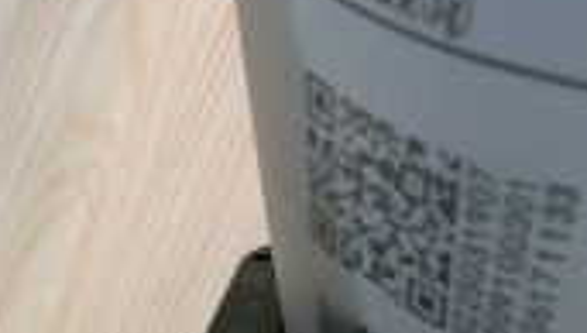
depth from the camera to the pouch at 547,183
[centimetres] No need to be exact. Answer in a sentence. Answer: From where the picture was taken, the pouch at 547,183 is about 5 centimetres away.
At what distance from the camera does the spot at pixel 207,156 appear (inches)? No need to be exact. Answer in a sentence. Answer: The camera sees the spot at pixel 207,156 at a depth of 12 inches.
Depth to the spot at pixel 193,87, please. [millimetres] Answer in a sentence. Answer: The spot at pixel 193,87 appears at a camera distance of 284 millimetres.
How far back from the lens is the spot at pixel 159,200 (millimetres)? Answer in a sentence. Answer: The distance between the lens and the spot at pixel 159,200 is 305 millimetres.
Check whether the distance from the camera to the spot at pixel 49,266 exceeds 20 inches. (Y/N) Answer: N.
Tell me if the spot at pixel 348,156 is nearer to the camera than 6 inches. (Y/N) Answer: Y.
